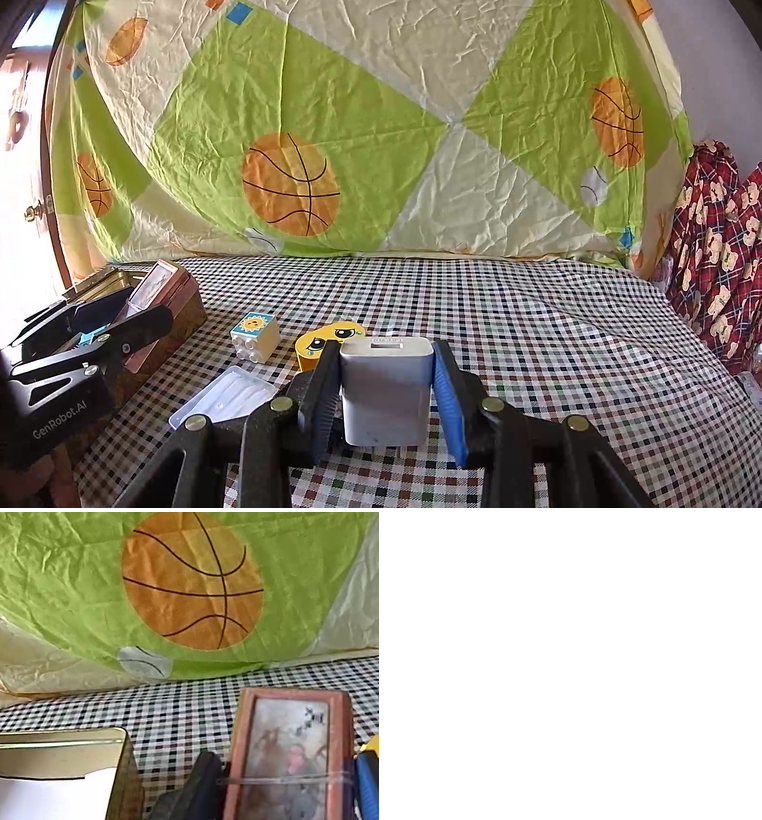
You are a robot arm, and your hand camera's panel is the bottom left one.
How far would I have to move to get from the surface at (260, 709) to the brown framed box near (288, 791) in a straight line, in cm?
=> Just about 3.4 cm.
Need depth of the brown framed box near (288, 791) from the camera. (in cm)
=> Around 10.2 cm.
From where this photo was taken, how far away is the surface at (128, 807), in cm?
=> The camera is 22.3 cm from the surface at (128, 807).
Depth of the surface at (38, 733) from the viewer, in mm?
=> Close to 277 mm.
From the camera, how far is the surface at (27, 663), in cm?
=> It's 42.6 cm away.
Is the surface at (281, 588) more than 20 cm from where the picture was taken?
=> Yes
